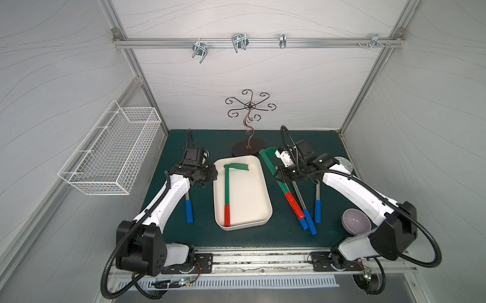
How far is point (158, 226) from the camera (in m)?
0.420
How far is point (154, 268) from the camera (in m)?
0.417
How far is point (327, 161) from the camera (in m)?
0.571
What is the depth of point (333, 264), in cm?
73.9
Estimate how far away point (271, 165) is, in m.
0.823
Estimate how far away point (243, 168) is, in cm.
104.3
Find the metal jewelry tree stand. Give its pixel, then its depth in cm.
(249, 105), 90.9 cm
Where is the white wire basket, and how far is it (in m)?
(126, 135), 0.777 m
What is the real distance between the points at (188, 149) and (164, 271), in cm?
50.2
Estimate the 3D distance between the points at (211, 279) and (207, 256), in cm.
8.1
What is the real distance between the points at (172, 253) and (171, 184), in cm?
20.8
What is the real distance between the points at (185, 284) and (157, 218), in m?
0.408
